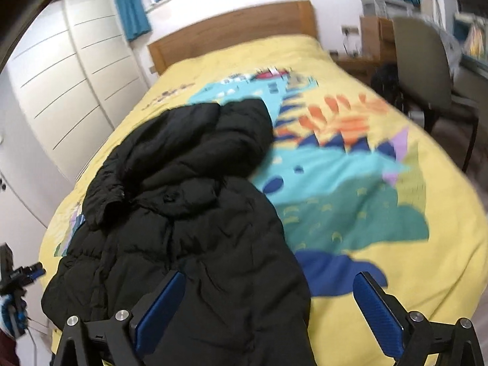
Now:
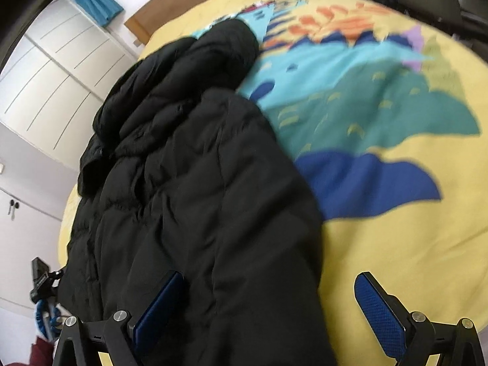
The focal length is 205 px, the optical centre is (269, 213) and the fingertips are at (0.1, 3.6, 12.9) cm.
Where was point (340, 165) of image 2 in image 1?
[323, 262]
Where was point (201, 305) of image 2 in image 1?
[241, 339]
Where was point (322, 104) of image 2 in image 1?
[316, 210]
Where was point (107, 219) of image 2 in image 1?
[133, 263]
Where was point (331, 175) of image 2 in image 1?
[316, 267]
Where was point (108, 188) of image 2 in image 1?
[133, 234]
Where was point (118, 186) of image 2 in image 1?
[148, 238]
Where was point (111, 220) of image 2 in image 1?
[139, 267]
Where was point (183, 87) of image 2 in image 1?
[210, 165]
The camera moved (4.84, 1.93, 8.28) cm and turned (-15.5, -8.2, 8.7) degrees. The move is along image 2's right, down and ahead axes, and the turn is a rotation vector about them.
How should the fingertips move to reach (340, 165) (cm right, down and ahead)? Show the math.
In image 1: (323, 262)
Lens distortion: too large to triangulate
Depth ≈ 15.2 cm
Right of the camera ≈ 5.6 cm
Down from the camera ≈ -3.8 cm
From the fingertips = (right, down, depth) − fingertips = (5.6, -3.8, 15.2) − (0.1, 3.6, 12.9) = (5.5, -7.4, 2.3) cm
Is that point where the fingertips would close? no
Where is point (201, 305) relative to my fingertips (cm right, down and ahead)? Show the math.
In image 1: (241, 339)
Lens distortion: significant, but it mostly cancels in the depth
Corrected for the turn = (241, 339) rotated by (15.5, 8.2, -8.7) degrees = (285, 272)
Shift in x = 285 − 201 = 84 px
Pixels from centre = 285 − 269 = 16 px
Depth = (focal length × move right − pixels from centre × move ahead) ÷ shift = (205 × 4.84 − 16 × 8.28) ÷ 84 = (992.2 − 132.48) ÷ 84 = 859.72 ÷ 84 = 10.2 cm
Right of the camera ≈ -3.8 cm
Down from the camera ≈ 5.1 cm
From the fingertips = (right, down, depth) − fingertips = (-3.8, 5.1, 10.2) − (0.1, 3.6, 12.9) = (-3.9, 1.5, -2.7) cm
Is that point where the fingertips would close? maybe
